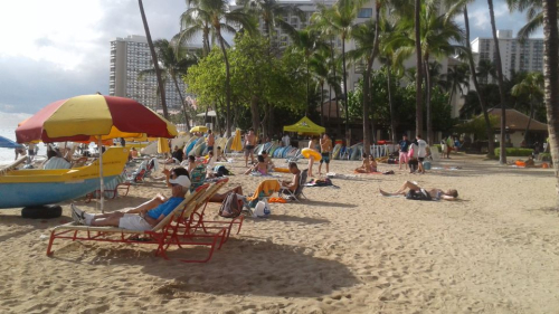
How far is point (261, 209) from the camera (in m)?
7.488
